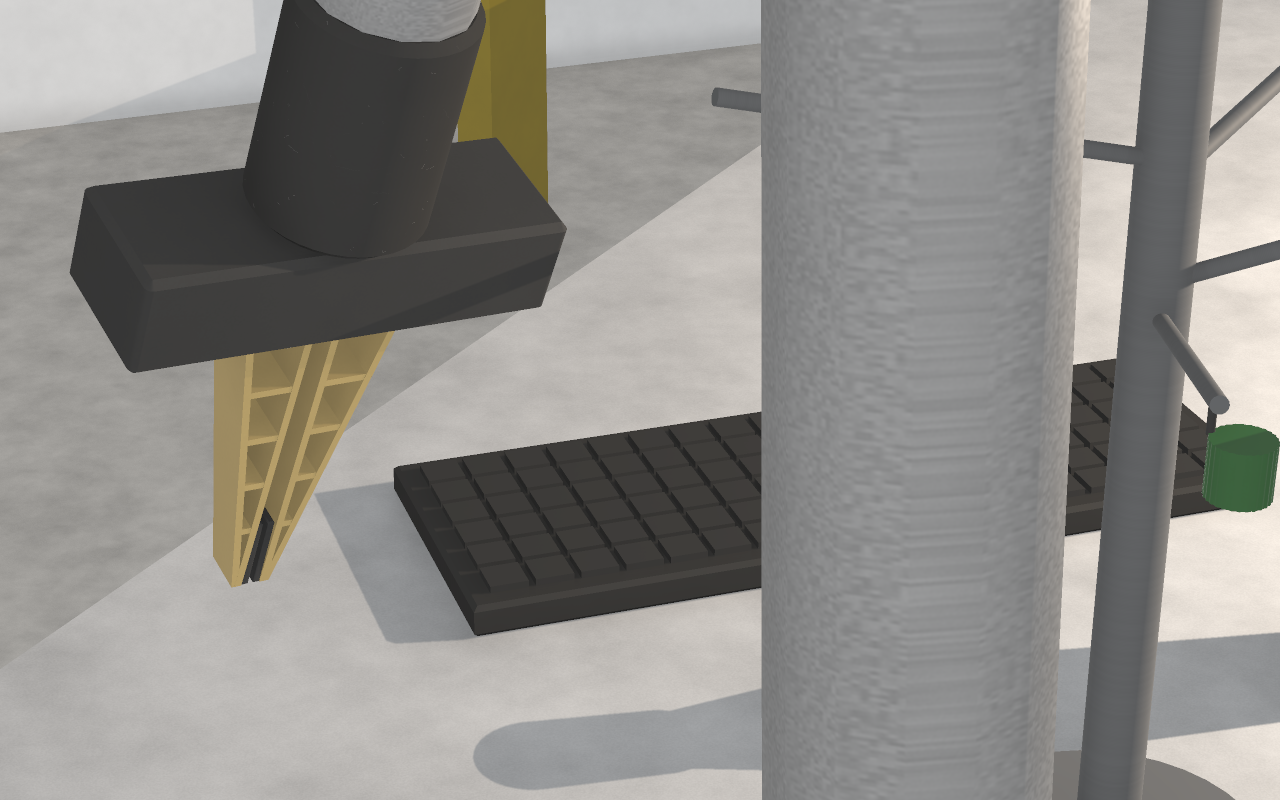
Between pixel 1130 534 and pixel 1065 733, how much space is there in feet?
0.556

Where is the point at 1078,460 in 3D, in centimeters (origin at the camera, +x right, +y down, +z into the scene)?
(19.0, 2.6, 117.0)

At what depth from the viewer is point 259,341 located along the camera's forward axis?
2.587 ft

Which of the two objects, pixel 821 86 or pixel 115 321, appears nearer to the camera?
pixel 821 86

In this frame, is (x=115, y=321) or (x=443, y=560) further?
(x=443, y=560)

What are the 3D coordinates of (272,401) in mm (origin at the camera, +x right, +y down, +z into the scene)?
(-115, 0, 844)

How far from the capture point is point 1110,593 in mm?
871

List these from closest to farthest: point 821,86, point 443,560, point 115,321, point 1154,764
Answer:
1. point 821,86
2. point 115,321
3. point 1154,764
4. point 443,560

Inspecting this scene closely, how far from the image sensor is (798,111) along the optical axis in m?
0.399

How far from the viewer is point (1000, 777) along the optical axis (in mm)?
438

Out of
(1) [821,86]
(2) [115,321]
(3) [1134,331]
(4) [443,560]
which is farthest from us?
(4) [443,560]

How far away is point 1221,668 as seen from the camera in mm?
1048

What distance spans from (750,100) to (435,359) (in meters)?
2.060

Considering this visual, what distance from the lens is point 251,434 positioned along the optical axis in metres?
0.841

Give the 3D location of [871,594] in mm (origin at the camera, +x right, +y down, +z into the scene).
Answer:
(36, 30, 422)

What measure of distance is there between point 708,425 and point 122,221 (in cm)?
47.8

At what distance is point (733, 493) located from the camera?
114.1 centimetres

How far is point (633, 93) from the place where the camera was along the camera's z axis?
3548mm

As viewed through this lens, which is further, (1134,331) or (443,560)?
(443,560)

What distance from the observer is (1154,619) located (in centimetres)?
87.5

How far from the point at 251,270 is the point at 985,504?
39.3 centimetres

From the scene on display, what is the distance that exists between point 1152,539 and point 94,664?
425 mm

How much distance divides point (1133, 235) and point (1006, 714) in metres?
0.409
